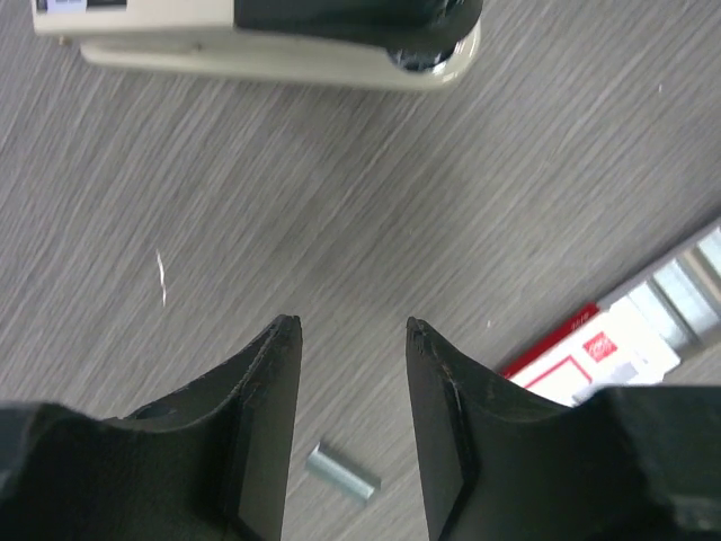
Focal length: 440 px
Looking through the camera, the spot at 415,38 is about 118 mm away.
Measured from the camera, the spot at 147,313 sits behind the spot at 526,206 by 33 mm.
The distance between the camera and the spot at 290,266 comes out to 191 mm.
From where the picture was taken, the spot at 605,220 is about 170 mm away.
